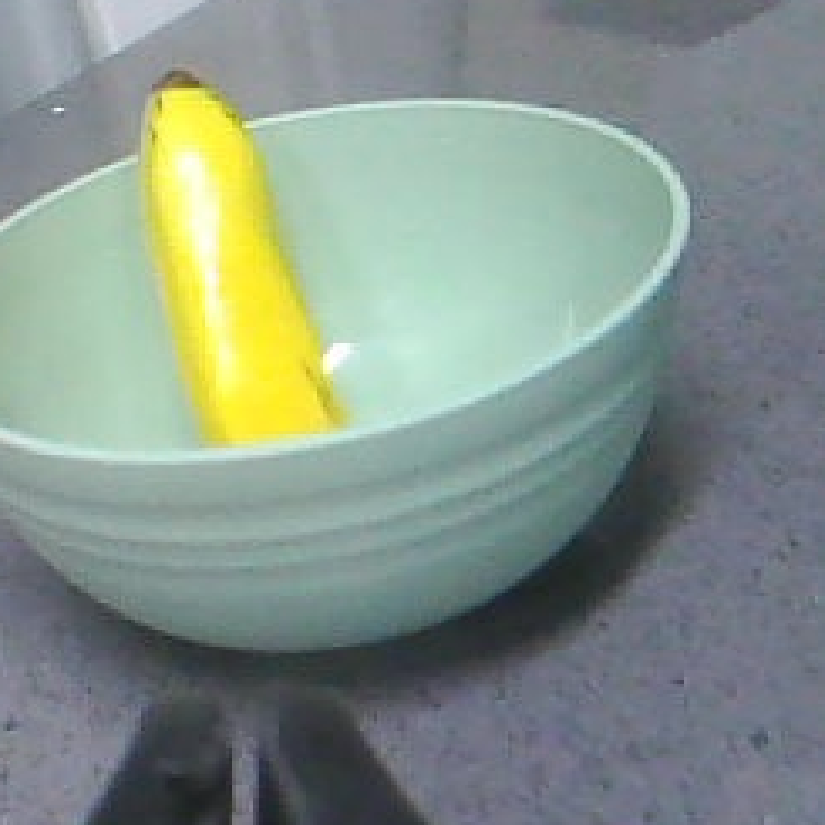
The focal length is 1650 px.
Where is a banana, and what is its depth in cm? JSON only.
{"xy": [244, 335], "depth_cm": 45.1}
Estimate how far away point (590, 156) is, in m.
0.45
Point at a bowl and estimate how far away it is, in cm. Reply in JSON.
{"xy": [483, 250], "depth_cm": 48.2}
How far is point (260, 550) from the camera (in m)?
0.35
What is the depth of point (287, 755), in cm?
10.1
